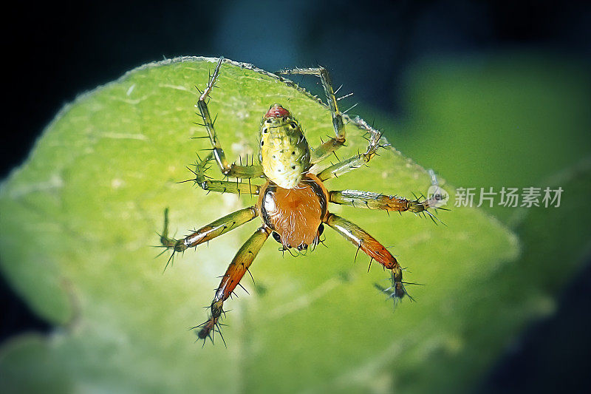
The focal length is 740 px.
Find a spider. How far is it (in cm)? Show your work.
Position in the image: (289, 195)
Endpoints: (162, 231), (435, 199)
Span in the image = sqrt((435 - 162)^2 + (231 - 199)^2) = 275 px
Actual span ≈ 1.4 cm
Distance from the camera = focal length * actual span / span in the image = 740 * 1.4 / 275 = 3.8 cm
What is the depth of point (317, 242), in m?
0.04
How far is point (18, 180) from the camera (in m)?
0.04
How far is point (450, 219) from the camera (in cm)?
3.7
